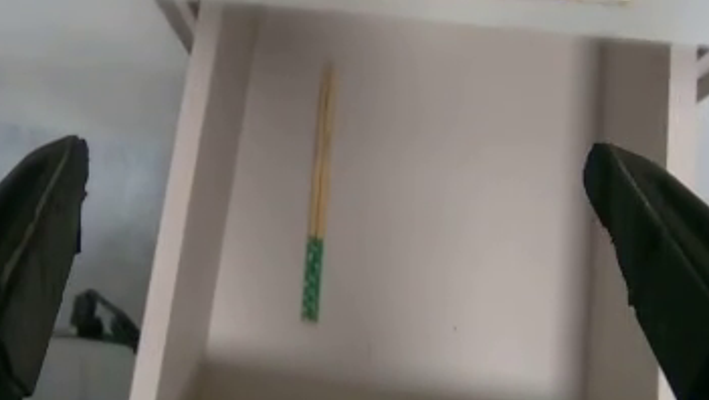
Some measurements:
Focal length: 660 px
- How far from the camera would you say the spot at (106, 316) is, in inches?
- 29.3 inches from the camera.
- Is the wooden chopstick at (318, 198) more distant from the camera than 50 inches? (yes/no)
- no
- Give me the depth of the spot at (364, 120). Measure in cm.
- Close to 61.2 centimeters.
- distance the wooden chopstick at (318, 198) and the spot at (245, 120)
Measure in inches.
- Somewhere around 3.9 inches.
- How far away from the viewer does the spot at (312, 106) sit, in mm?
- Around 613 millimeters.
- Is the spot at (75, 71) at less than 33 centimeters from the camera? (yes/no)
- no
